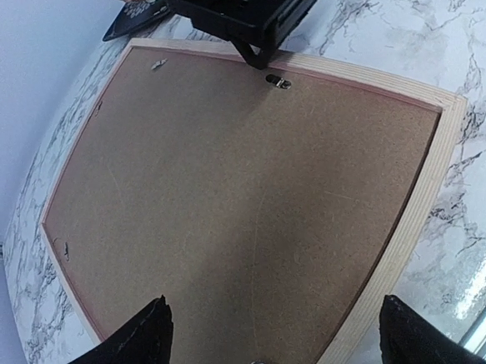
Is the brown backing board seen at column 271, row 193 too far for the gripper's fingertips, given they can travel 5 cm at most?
Yep
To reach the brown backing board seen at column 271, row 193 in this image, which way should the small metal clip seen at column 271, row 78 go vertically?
Down
